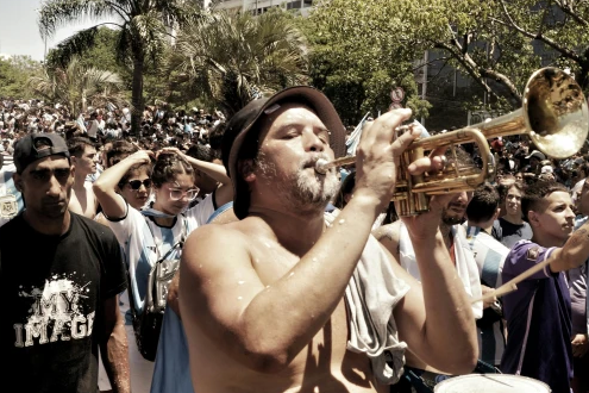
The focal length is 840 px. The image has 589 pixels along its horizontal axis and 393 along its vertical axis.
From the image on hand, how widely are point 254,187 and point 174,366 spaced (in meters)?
0.74

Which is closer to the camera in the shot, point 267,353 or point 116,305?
point 267,353

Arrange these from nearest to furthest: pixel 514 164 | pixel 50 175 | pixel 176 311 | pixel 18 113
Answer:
1. pixel 176 311
2. pixel 50 175
3. pixel 514 164
4. pixel 18 113

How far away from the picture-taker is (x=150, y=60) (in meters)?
28.0

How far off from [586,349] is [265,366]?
161 inches

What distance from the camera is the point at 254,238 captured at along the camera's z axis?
2.55 m

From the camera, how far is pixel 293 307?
208 cm

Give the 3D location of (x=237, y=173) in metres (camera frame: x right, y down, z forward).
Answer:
(-0.18, -0.08, 2.73)

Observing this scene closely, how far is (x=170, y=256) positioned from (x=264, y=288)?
2.51 m

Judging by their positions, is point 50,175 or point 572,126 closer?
point 572,126

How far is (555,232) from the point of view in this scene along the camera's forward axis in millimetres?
5081

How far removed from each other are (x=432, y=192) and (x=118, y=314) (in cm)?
217

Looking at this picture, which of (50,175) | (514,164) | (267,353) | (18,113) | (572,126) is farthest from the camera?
(18,113)

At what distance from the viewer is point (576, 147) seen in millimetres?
2482

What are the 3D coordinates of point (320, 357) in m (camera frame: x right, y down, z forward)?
(0.08, 0.47, 2.46)

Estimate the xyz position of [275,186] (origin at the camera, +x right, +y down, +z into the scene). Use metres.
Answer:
(-0.06, -0.03, 2.63)

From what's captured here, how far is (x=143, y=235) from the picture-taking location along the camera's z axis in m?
5.46

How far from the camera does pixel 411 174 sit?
97.4 inches

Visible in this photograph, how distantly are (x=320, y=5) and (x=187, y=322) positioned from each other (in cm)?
3799

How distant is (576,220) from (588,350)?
40.9 inches

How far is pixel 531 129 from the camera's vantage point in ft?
7.92

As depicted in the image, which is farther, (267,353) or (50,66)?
(50,66)

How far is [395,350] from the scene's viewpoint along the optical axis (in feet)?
8.57
